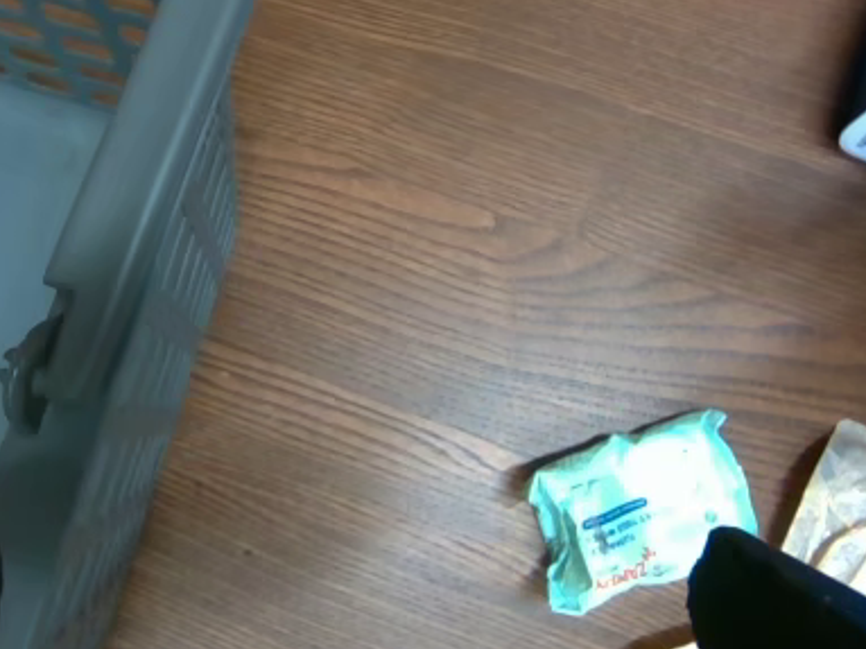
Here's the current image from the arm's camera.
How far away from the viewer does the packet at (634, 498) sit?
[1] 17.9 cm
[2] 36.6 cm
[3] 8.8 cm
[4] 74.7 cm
[2] 36.6 cm
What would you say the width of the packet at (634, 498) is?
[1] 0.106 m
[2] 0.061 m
[1] 0.106 m
